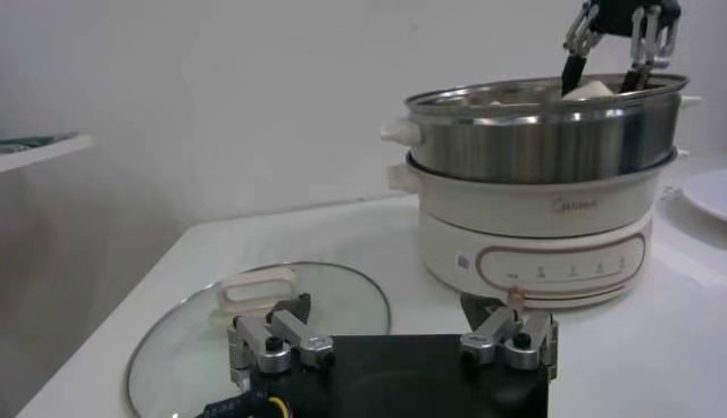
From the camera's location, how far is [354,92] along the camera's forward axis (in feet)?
2.35

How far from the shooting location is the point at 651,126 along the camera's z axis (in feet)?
1.07

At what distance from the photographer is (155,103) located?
69.5 centimetres

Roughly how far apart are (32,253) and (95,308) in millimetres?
167

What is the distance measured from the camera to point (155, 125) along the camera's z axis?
0.71 metres

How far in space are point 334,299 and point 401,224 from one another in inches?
9.24

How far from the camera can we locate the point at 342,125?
0.74m

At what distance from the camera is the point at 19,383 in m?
0.87

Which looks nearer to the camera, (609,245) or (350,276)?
(609,245)

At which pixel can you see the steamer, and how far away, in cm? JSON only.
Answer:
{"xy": [534, 136], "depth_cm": 32.6}

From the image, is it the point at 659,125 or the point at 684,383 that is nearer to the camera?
the point at 684,383

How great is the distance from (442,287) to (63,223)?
780 millimetres

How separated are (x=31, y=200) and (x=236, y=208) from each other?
0.40 meters

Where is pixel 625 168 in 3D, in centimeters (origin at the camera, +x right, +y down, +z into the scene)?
(23.2, -3.9, 33.2)

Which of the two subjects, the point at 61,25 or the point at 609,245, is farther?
the point at 61,25

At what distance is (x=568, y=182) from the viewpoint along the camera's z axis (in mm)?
333

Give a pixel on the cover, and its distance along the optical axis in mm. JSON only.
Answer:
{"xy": [182, 328], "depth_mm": 441}

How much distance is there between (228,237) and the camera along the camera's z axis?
2.244 ft

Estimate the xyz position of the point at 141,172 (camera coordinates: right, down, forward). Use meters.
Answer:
(-0.449, -0.080, 0.737)
